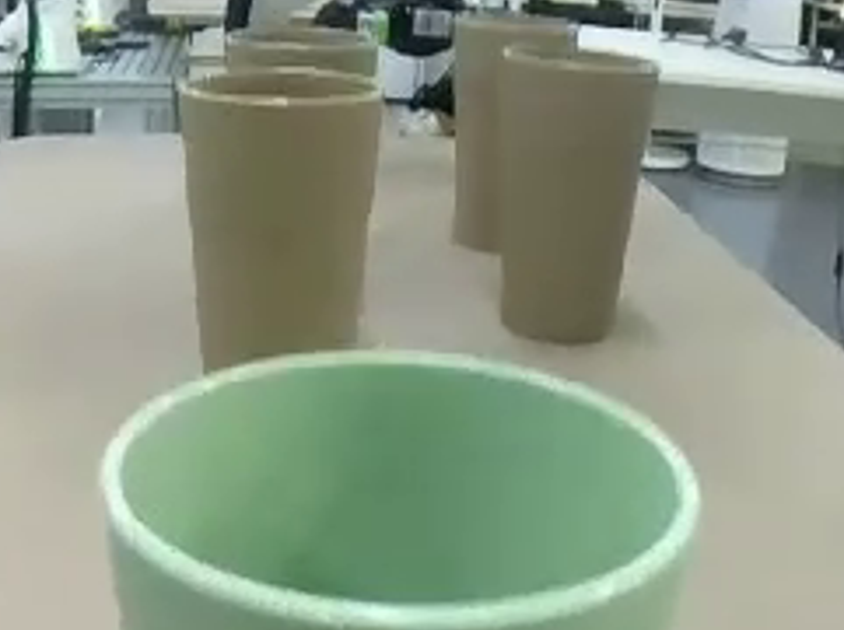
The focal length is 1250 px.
Q: From the mint cup at pixel <393, 565> to the brown cup at pixel <576, 110>: what is the 3D move in camera-relative left/right, up/down and forward/back?
A: Right: 93 mm, up: 191 mm, forward: 405 mm
Q: Fingers open to 51 mm. Is the brown cup at pixel <576, 110> too wide for them? Answer yes or no.
A: Yes
